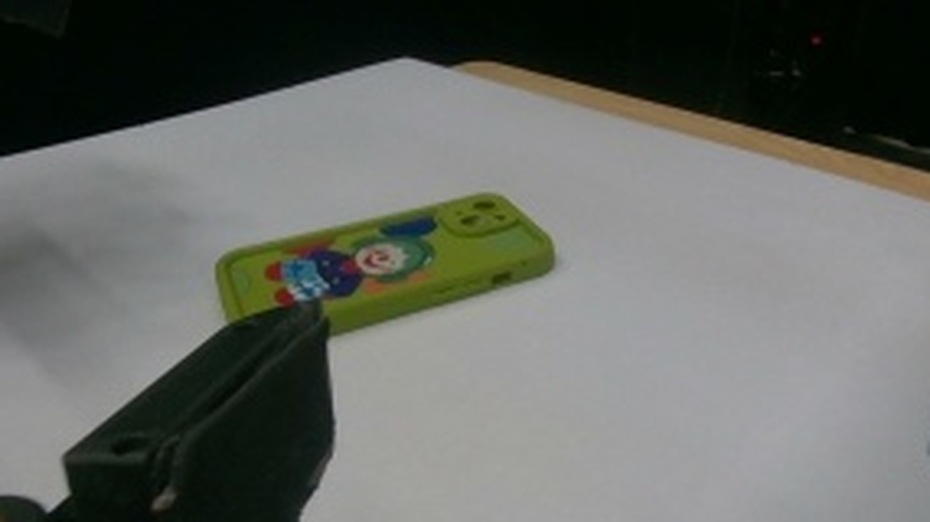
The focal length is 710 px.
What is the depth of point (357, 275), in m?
0.326
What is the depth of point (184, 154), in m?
0.478
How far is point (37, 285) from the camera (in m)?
0.340
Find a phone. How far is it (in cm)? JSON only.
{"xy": [409, 259], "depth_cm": 33.7}
